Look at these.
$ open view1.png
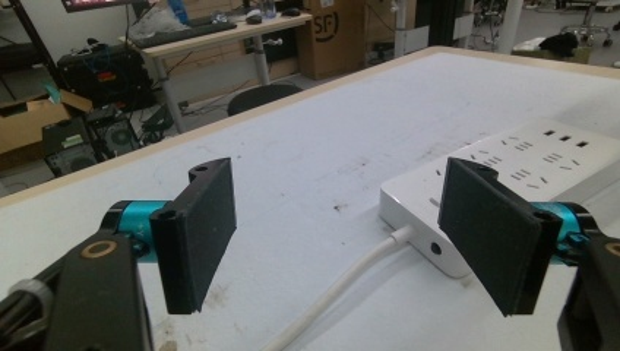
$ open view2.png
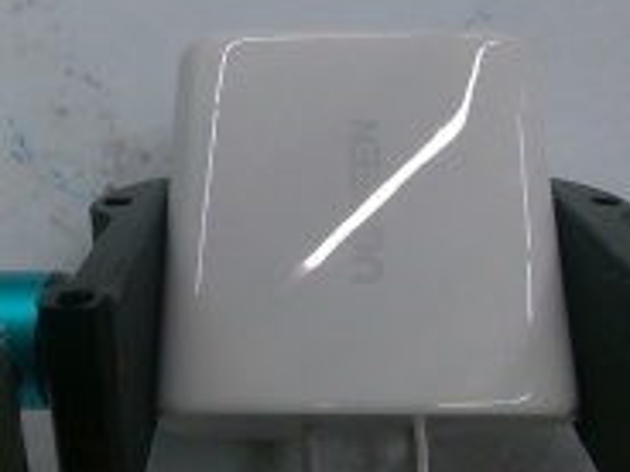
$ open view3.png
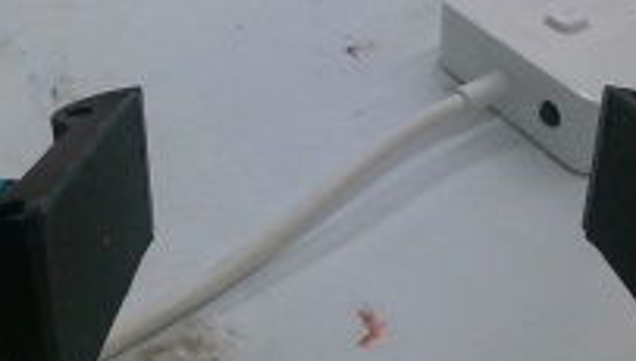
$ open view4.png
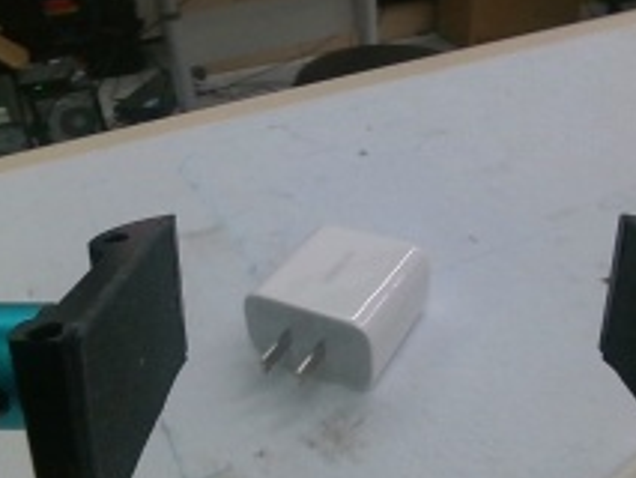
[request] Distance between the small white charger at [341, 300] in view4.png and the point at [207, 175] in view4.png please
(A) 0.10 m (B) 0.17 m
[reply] B
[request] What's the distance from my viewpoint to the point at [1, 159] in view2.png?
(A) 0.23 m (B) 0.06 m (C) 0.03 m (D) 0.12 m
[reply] D
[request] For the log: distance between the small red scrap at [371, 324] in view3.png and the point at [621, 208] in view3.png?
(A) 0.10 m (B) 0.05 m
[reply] A
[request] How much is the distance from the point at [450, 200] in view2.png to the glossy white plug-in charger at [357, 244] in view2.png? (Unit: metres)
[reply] 0.01 m
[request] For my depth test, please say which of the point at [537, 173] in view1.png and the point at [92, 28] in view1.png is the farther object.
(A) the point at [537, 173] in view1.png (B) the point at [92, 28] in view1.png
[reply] B
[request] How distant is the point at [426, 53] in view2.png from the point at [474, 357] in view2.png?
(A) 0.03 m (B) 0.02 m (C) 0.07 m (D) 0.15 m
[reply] A
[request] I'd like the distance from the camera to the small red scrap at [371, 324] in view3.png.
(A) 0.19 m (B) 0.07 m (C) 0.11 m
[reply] A
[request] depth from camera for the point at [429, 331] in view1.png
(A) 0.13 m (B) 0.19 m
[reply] B
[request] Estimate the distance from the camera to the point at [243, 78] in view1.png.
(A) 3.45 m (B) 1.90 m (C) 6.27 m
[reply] B
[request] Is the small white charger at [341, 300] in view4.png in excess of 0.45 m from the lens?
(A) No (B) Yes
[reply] A
